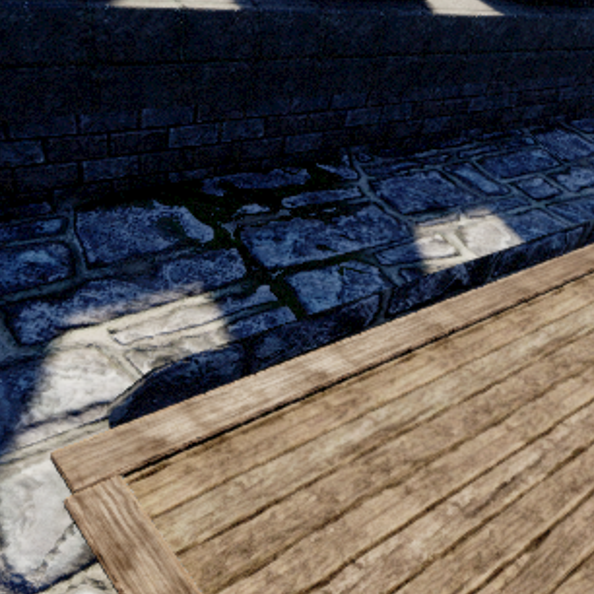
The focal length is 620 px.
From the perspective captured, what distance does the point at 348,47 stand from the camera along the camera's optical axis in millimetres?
4587

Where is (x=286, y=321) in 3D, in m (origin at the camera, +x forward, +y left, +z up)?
(3.38, 0.05, -0.15)

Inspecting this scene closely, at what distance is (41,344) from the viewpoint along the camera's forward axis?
2922 mm

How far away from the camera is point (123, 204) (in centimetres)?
399

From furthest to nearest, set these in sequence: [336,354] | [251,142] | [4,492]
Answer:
[251,142] → [336,354] → [4,492]

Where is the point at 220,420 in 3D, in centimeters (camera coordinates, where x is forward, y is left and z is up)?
(269, 33, -55)

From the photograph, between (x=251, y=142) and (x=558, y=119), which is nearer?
(x=251, y=142)

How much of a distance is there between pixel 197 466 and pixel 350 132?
3.32m

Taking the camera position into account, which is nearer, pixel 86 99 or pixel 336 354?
pixel 336 354

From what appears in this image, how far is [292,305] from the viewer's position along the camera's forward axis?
350 cm

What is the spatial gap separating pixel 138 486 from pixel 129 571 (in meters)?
0.39

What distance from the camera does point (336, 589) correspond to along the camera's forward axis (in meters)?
2.17

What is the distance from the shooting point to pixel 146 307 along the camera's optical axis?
3.26 meters

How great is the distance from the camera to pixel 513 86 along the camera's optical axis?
6.07m

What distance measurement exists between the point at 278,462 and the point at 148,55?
242 cm

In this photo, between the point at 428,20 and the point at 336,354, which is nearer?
the point at 336,354

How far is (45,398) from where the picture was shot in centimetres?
267

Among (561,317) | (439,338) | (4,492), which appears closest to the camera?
(4,492)

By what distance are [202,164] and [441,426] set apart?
8.05 ft

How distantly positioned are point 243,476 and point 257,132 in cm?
272

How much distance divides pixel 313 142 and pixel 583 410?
2793mm

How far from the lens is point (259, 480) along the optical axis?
2.51m

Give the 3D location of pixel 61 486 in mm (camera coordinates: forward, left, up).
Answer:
(2335, 892, -730)
